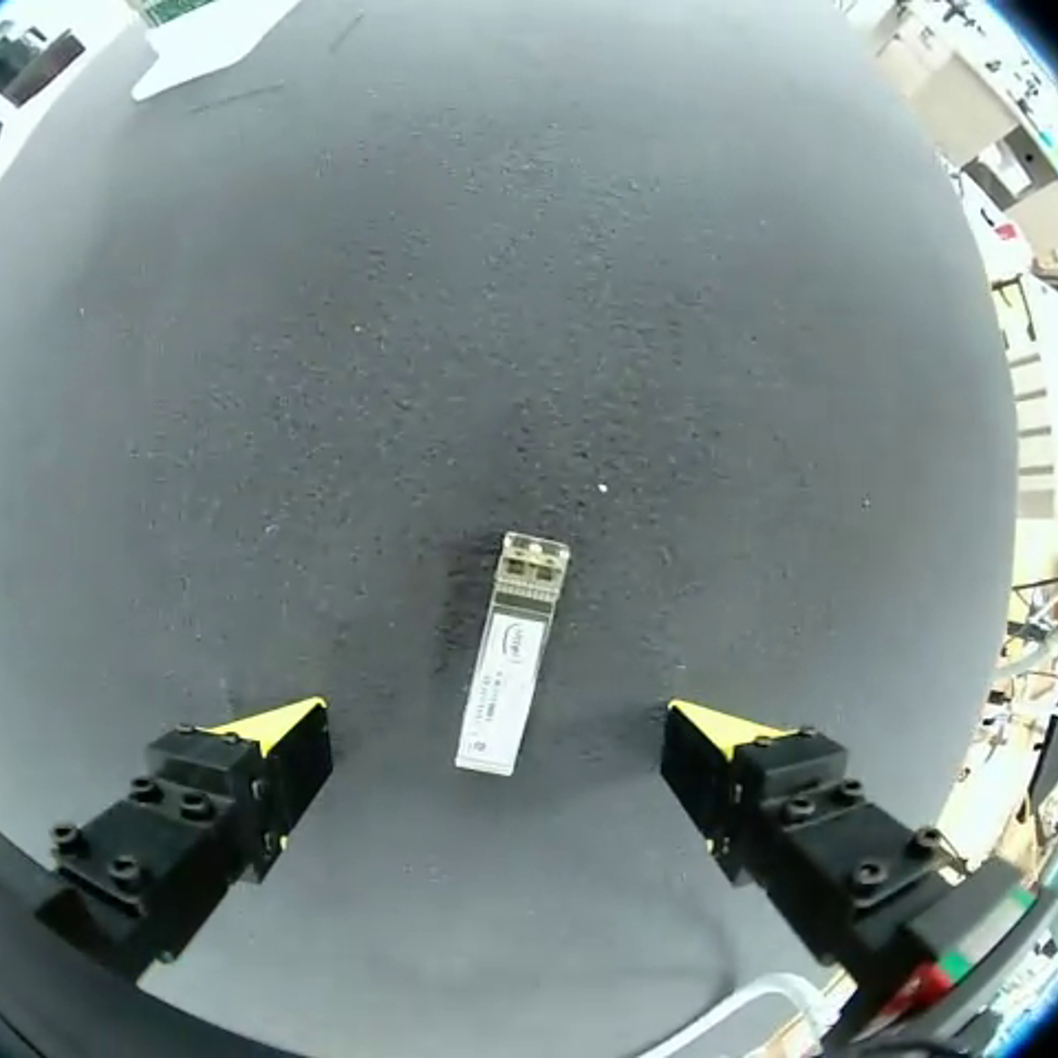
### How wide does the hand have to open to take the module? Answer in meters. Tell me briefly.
From the image, the width of the module is estimated at 0.013 m.

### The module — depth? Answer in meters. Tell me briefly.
The module sits 0.095 m from the camera.

